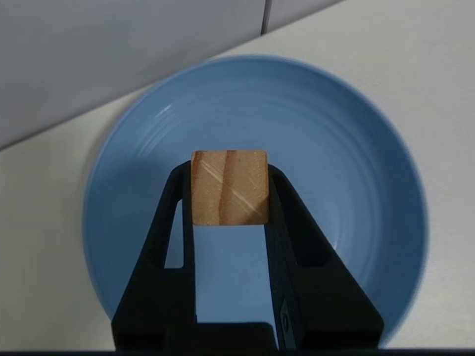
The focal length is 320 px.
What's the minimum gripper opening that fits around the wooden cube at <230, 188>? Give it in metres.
My estimate is 0.027 metres.
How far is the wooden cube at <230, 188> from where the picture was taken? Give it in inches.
About 4.3 inches from the camera.
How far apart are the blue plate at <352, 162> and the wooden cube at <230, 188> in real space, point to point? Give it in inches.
The distance is about 5.0 inches.
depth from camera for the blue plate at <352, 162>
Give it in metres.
0.202 metres, roughly.
